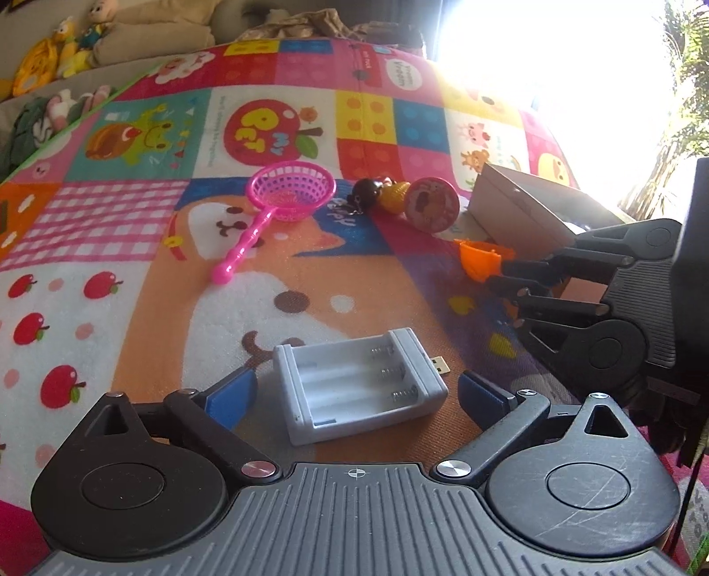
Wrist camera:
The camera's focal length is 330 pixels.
the spot at pixel 151,414 range from camera	81 mm
less depth (the spot at pixel 498,334 vs the spot at pixel 413,355)	the spot at pixel 413,355
nearest to cam (the spot at pixel 440,239|the spot at pixel 118,383)	the spot at pixel 118,383
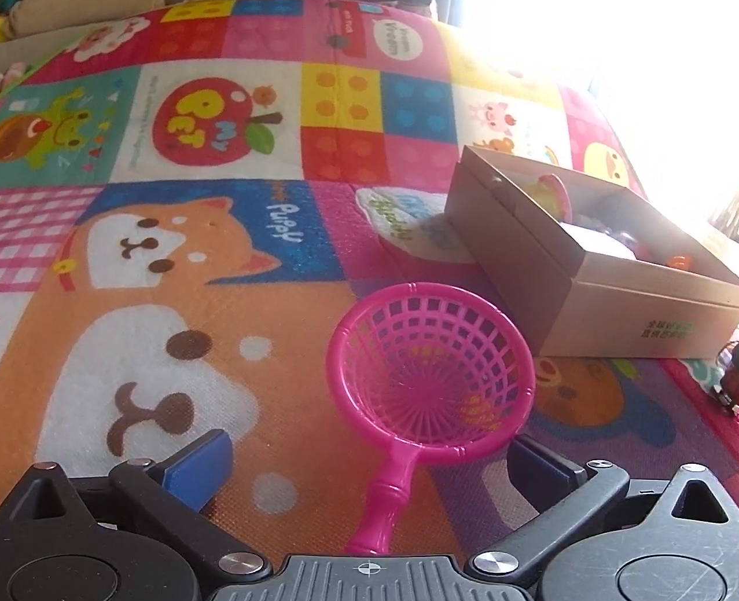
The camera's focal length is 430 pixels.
the spot at pixel 428,137 range from camera	514 mm
less depth (the spot at pixel 289,270 vs the spot at pixel 54,96)	the spot at pixel 289,270
nearest to cam (the spot at pixel 150,372|the spot at pixel 197,33)	the spot at pixel 150,372
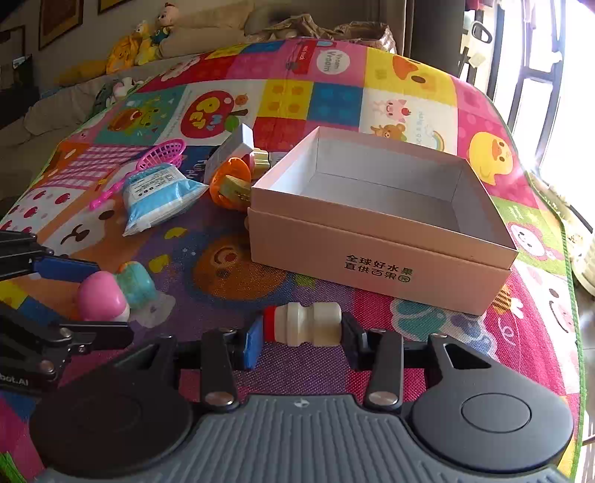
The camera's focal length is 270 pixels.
the spot at pixel 235,262 range from camera	231 mm
less depth (the spot at pixel 355,40 vs the spot at pixel 194,379)	the spot at pixel 194,379
nearest to cam (the spot at pixel 216,316|the spot at pixel 137,248)	the spot at pixel 216,316
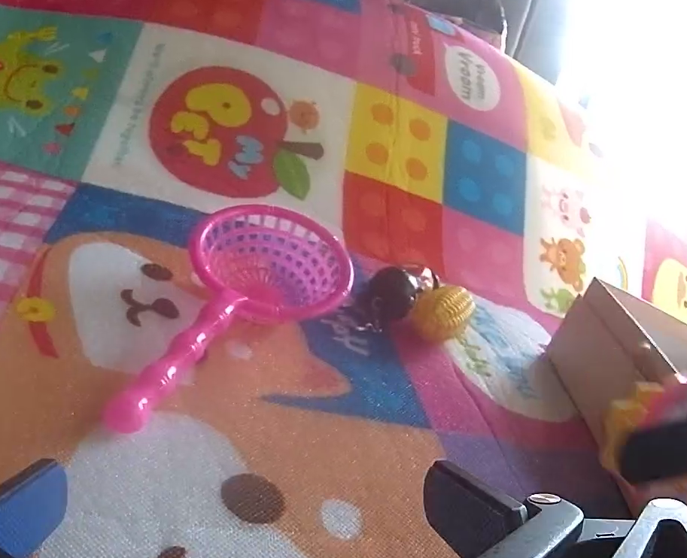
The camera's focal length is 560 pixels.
the spot at pixel 83,407 range from camera	183 mm
less depth (the spot at pixel 376,36 vs the spot at pixel 10,147)	the spot at pixel 10,147
nearest to cam (the spot at pixel 8,460|the spot at pixel 442,371)	the spot at pixel 8,460
